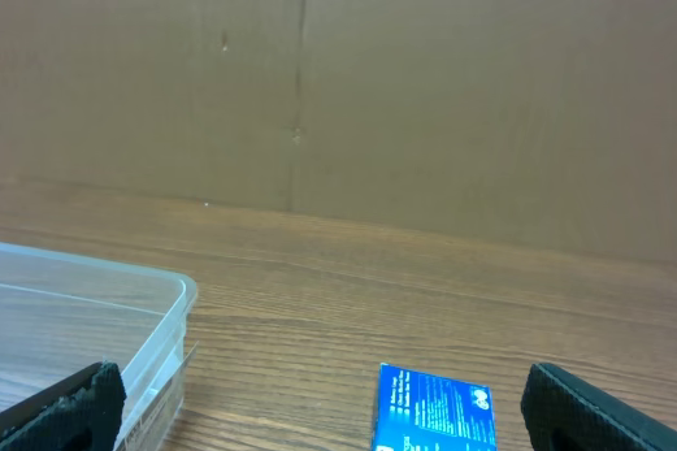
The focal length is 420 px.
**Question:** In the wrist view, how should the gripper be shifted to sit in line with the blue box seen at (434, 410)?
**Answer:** Right: 80 mm / down: 159 mm.

